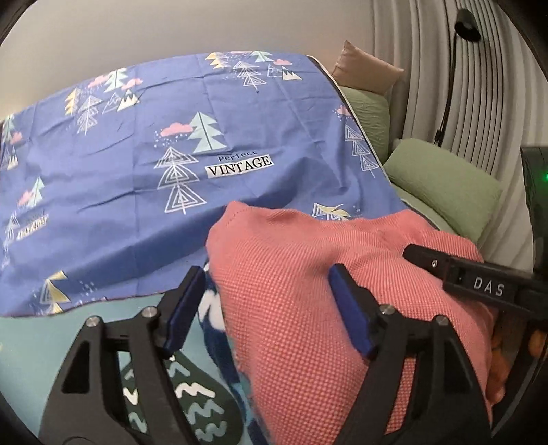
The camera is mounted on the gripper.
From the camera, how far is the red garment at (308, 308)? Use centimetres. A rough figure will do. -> Roughly 7 cm from the viewpoint.
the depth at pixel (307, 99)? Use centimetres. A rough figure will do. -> Around 66 cm.
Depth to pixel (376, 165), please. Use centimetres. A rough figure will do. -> Around 65 cm.
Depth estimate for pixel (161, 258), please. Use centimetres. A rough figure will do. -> I'd say 32 cm.
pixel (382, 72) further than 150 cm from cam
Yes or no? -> No
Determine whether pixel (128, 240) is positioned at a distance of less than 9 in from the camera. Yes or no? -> No
